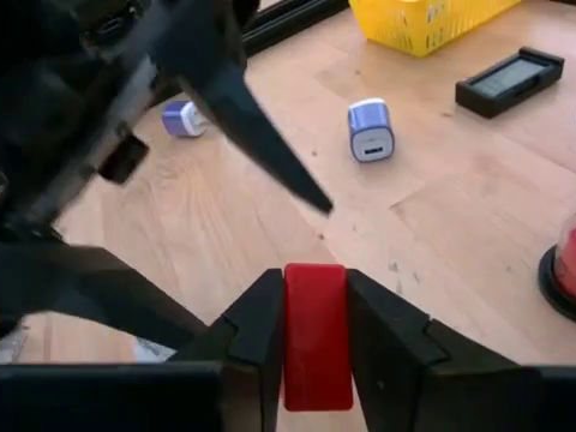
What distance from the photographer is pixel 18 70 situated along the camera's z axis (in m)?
0.113

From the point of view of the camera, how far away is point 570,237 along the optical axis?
170mm

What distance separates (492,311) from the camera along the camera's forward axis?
7.40 inches

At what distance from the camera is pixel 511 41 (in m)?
0.336

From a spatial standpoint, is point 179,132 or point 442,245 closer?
point 442,245

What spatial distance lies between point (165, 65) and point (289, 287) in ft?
0.248

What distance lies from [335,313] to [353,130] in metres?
0.198

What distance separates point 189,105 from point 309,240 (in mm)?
198

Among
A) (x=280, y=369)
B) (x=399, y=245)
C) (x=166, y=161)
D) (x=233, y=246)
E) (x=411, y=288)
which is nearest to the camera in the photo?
(x=280, y=369)

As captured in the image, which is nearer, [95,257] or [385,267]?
[95,257]

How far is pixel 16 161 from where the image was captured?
119 millimetres

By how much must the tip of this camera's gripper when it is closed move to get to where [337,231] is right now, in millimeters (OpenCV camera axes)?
(25, -9, 139)

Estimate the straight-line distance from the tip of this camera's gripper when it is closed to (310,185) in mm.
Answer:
33

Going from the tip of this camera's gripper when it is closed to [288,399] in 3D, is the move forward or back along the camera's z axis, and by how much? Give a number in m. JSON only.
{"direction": "back", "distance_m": 0.023}

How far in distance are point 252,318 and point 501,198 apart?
206 mm

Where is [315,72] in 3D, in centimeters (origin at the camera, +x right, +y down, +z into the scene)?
(2.7, -14.7, 40.0)

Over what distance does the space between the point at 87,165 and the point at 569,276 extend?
7.81 inches

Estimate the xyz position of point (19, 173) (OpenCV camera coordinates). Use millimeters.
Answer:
(-86, -14, 121)

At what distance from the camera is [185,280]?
0.838 ft

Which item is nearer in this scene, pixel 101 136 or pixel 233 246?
pixel 101 136

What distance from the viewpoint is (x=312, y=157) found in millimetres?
305

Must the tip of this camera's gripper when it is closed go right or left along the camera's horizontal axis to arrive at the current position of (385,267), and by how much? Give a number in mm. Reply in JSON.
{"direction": "right", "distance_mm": 49}

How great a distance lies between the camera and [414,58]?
1.191 ft

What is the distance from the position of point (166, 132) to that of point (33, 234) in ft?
0.970

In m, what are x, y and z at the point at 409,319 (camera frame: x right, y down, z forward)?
(0.023, 0.020, 0.074)

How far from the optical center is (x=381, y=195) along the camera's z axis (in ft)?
0.850

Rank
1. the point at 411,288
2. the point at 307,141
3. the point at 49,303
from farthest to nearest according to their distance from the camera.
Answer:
the point at 307,141, the point at 411,288, the point at 49,303
